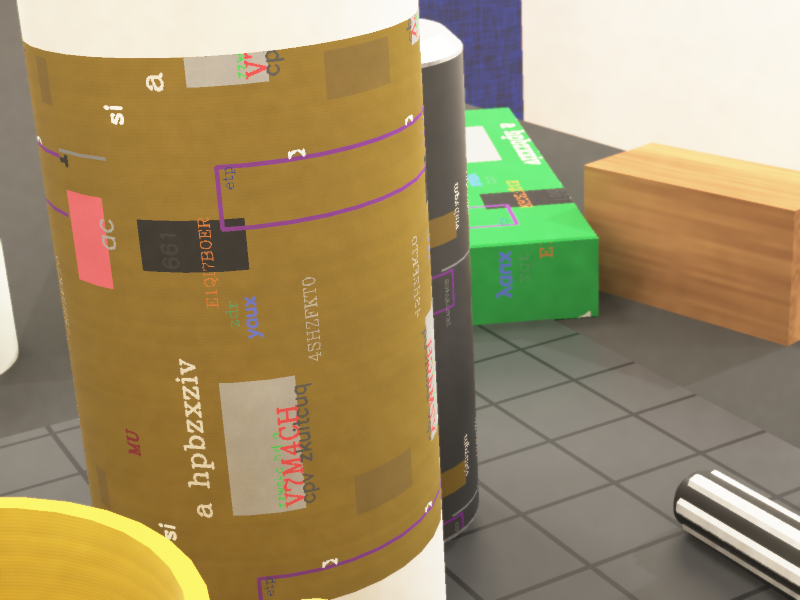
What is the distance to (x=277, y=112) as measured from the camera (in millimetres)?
240

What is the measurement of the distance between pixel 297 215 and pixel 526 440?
194 mm

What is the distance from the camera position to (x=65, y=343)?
519 mm

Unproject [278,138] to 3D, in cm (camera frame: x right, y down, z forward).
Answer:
(-2.1, -2.8, 24.2)

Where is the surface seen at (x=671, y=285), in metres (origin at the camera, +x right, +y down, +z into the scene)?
(0.100, -0.005, 0.513)

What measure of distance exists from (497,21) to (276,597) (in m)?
2.039

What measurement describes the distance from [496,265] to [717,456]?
0.416 feet

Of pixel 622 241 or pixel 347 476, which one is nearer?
pixel 347 476

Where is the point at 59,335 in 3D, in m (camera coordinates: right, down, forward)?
(-0.129, 0.013, 0.527)

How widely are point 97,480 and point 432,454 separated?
69 mm

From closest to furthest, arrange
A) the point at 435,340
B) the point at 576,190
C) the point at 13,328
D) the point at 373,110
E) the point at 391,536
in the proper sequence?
the point at 373,110 < the point at 391,536 < the point at 435,340 < the point at 13,328 < the point at 576,190

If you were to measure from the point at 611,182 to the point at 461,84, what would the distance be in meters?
0.198

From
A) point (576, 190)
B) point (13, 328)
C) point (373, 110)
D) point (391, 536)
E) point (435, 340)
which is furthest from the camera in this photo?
point (576, 190)

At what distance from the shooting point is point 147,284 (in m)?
0.252

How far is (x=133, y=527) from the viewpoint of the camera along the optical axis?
0.192 metres

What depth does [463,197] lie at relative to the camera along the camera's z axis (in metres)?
0.342

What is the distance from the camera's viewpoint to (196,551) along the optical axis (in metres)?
0.271

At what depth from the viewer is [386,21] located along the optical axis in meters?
0.250

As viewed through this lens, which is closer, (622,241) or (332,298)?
(332,298)

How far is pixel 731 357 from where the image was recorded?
0.476 meters

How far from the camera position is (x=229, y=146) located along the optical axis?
24.0 cm

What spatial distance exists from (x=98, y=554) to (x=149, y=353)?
0.067 metres

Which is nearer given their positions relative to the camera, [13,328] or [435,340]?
[435,340]
